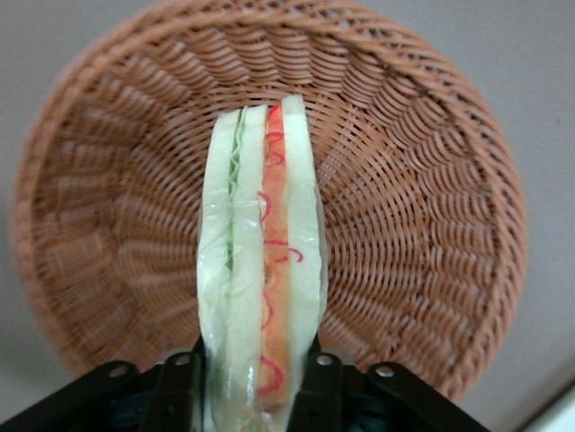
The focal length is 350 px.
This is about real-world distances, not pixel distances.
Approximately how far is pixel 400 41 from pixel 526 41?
107 millimetres

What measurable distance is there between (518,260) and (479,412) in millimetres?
174

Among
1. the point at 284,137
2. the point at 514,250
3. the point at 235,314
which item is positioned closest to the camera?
the point at 235,314

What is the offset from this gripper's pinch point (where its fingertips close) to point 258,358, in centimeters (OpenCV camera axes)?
(0.1, -0.2, -3.7)

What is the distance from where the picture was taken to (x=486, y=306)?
0.651ft

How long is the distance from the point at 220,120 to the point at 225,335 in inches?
3.97

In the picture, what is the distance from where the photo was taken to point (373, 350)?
253 millimetres

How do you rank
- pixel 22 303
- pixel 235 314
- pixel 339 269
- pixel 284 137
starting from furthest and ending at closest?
pixel 22 303 > pixel 339 269 > pixel 284 137 > pixel 235 314

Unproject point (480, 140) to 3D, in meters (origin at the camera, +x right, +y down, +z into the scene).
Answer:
(0.094, -0.039, 0.171)

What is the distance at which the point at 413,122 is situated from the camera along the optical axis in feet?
0.629

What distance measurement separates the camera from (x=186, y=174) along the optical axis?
0.226 m

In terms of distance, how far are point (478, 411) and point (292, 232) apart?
26.0 centimetres

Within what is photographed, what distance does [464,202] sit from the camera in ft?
0.646

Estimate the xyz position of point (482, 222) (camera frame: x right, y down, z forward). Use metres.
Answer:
(0.106, 0.001, 0.191)

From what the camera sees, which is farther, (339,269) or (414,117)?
(339,269)

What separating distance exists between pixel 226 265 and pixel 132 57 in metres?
0.118

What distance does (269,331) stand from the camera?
0.129m

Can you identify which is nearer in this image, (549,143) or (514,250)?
(514,250)

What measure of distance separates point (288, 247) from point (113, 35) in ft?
0.431

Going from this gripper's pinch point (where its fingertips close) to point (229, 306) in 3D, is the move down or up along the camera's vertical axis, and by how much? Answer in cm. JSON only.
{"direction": "up", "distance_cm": 2.0}

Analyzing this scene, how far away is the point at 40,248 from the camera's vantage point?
0.679ft

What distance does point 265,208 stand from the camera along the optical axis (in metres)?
0.147

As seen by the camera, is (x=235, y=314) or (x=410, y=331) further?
(x=410, y=331)

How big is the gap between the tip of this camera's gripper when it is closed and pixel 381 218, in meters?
0.108

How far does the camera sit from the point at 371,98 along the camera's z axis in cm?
19.7

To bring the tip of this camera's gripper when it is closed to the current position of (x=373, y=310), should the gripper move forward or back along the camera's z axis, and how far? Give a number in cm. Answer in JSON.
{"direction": "forward", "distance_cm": 8.3}

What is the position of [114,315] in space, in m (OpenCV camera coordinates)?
(-0.124, 0.067, 0.245)
